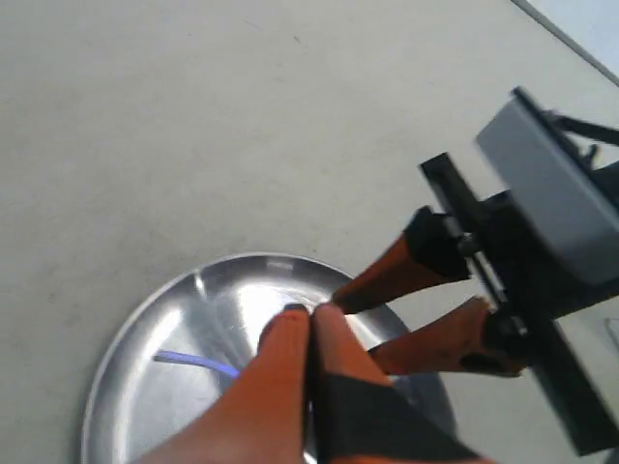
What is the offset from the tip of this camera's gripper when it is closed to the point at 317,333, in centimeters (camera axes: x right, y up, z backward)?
(0.0, 0.6, 2.1)

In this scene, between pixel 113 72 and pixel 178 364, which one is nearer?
pixel 178 364

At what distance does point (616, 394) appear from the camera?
1.336ft

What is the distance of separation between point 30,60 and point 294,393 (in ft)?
1.675

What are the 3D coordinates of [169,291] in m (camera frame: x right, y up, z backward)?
(-0.105, -0.062, -0.363)

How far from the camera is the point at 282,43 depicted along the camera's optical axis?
1.908 ft

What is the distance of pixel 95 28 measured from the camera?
520 mm

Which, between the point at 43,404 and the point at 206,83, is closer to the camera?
the point at 43,404

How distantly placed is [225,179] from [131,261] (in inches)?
4.53

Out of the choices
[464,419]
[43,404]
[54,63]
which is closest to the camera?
[43,404]

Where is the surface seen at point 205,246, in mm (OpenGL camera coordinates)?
(-87, -31, -407)

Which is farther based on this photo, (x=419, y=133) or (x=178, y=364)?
(x=419, y=133)

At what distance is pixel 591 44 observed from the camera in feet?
2.610

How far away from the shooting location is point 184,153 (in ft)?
1.498

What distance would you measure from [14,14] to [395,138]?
1.377ft

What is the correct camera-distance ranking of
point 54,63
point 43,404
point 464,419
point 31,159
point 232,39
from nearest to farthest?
point 43,404, point 464,419, point 31,159, point 54,63, point 232,39

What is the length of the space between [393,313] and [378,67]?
0.332 meters

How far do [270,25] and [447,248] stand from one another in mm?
461

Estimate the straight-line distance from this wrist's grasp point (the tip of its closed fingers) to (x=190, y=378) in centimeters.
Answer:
25.1

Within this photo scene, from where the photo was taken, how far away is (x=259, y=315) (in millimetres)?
374

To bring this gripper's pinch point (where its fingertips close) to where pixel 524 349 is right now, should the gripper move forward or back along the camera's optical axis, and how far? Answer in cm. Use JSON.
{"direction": "forward", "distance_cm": 7.5}

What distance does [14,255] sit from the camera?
0.367 meters

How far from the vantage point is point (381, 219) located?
1.484 ft

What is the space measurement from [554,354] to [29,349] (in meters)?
0.328

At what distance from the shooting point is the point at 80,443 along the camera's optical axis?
0.306 meters

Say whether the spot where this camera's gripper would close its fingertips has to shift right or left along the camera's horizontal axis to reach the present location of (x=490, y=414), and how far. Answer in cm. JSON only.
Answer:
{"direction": "right", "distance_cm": 14.0}

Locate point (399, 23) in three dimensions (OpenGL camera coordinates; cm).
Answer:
(12.8, 25.9, -66.4)
